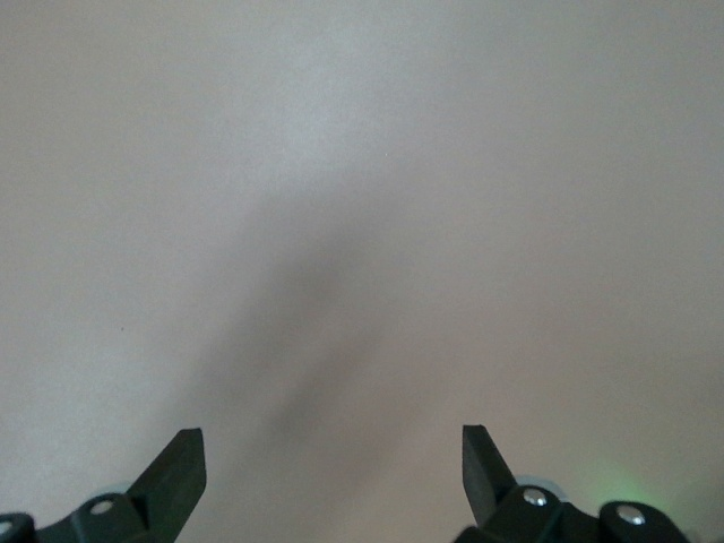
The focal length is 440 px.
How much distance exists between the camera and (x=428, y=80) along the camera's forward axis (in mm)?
462

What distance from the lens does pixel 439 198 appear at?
0.490 meters

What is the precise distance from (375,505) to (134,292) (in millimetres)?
391

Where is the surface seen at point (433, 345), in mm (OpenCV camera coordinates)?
(83, 86, 524)

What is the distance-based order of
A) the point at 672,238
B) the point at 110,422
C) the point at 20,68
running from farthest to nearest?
the point at 672,238 → the point at 110,422 → the point at 20,68

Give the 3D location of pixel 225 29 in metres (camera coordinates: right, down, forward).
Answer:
(-0.137, -0.240, 0.428)

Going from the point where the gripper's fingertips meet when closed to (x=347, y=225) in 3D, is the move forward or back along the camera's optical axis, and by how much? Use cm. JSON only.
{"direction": "forward", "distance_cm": 31.9}

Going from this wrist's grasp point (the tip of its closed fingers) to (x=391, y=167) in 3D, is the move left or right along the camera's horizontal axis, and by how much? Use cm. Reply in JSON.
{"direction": "right", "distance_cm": 4.0}

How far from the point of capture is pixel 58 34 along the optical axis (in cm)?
41.1

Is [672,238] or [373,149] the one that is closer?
[373,149]

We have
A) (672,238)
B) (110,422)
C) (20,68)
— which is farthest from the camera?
(672,238)

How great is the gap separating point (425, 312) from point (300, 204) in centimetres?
19.1

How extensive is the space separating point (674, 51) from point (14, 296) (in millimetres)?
767

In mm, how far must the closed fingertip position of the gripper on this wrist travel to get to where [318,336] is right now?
342

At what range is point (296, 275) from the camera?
19.13 inches

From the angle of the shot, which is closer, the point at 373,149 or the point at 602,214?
the point at 373,149

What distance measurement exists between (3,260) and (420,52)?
479 millimetres

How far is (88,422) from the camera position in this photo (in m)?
0.488

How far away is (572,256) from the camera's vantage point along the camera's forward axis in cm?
52.5

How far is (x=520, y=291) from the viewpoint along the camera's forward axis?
0.525 m

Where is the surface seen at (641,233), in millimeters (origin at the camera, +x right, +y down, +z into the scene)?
(339, -49, 530)

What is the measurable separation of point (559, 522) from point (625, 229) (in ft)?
1.705

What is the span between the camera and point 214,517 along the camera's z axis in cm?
53.2

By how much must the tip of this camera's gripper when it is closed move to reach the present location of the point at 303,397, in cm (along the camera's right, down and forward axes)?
(-6.1, 8.7, 35.2)

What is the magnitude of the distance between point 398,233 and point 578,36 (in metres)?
0.290

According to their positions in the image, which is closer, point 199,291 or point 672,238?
point 199,291

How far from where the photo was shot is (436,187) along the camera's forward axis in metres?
0.487
